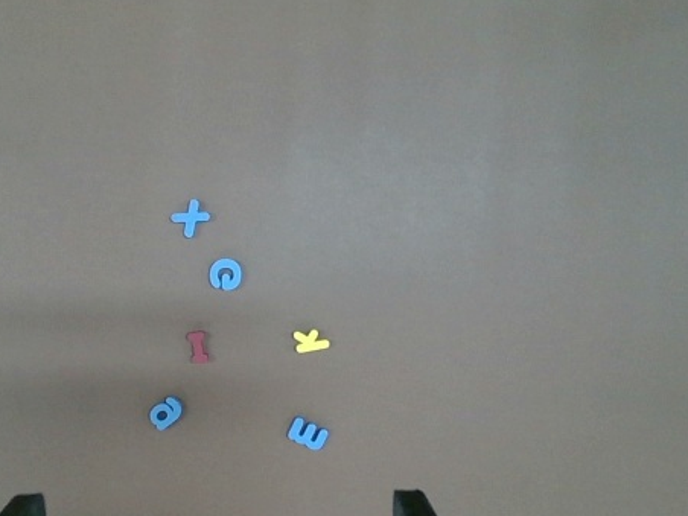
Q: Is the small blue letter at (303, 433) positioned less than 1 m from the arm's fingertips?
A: Yes
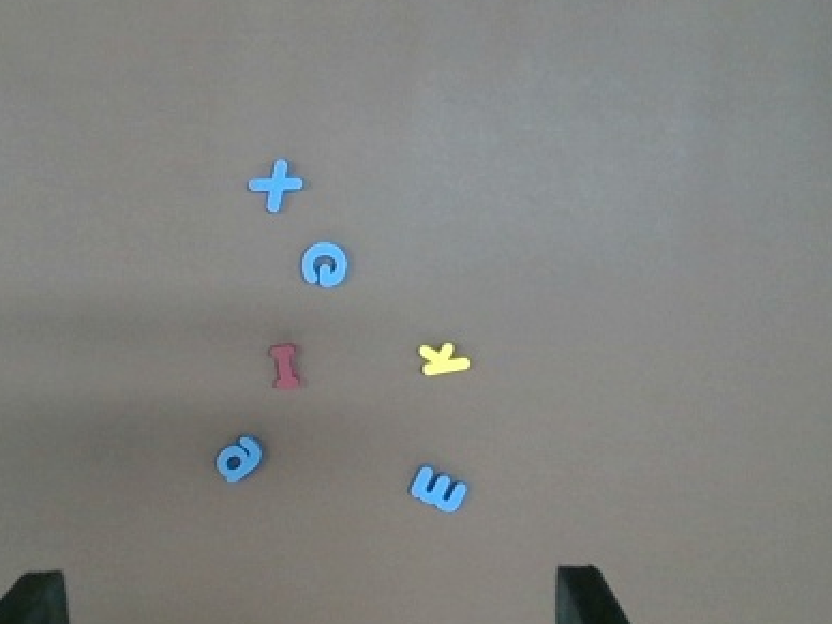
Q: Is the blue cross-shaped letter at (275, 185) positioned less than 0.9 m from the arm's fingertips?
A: Yes
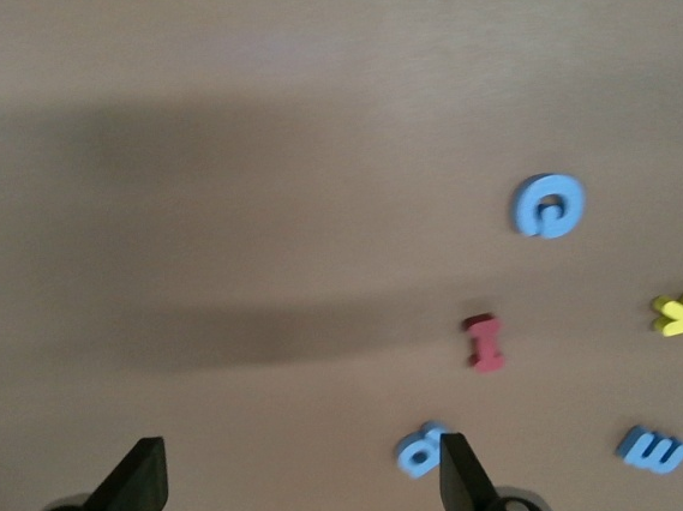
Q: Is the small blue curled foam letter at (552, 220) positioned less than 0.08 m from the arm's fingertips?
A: No
